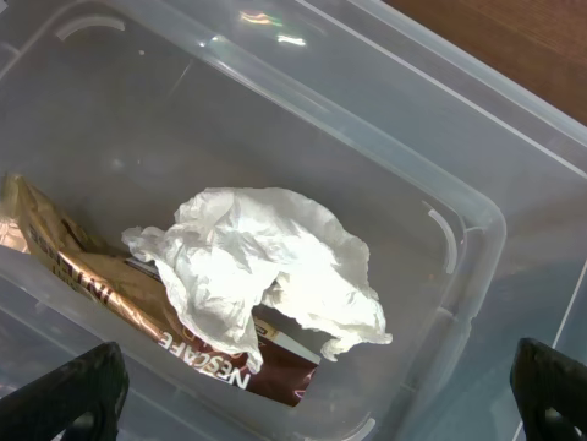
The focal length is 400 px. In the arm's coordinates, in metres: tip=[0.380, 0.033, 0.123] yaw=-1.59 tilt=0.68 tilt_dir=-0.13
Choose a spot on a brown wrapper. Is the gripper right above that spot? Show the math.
Brown wrapper: pixel (32, 227)
Spot straight below the gripper: (301, 335)
Gap right in the image ≈ -0.128 m
Gap up in the image ≈ 0.050 m
Image right, in the arm's axes = (cos(yaw), sin(yaw)) = (cos(-1.59), sin(-1.59)) = (-0.019, -1.000)
Image up, in the arm's axes = (-sin(yaw), cos(yaw)) = (1.000, -0.019)
Move = gap right · image right + gap up · image up = -0.128 · (-0.019, -1.000) + 0.050 · (1.000, -0.019) = (0.052, 0.127) m
Goal = tip + move = (0.380, 0.033) + (0.052, 0.127) = (0.432, 0.160) m
Distance to move = √(0.052² + 0.127²) = 0.137 m
Lined up (within 0.02 m)? 0.137 ≥ 0.02, so no
